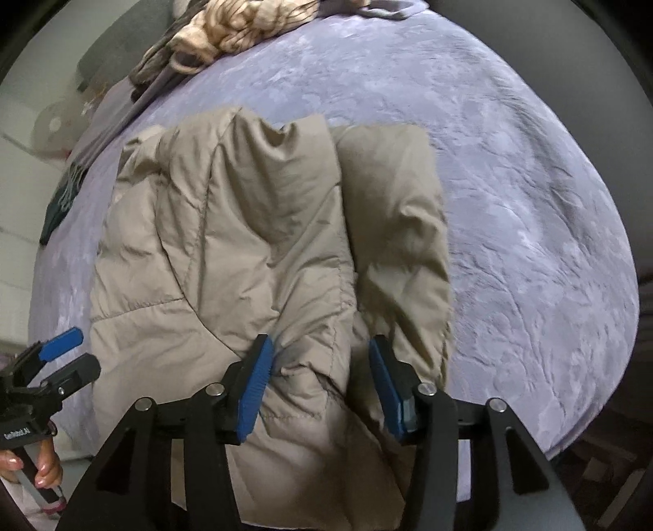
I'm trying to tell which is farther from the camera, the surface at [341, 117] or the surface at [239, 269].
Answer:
The surface at [341, 117]
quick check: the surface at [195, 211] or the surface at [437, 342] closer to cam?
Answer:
The surface at [437, 342]
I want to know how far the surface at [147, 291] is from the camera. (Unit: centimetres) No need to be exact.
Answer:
13 cm
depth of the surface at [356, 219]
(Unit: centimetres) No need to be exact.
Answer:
13 cm
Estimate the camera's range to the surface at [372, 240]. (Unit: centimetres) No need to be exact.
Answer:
13 cm
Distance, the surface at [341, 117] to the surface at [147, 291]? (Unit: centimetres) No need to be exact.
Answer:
26 cm
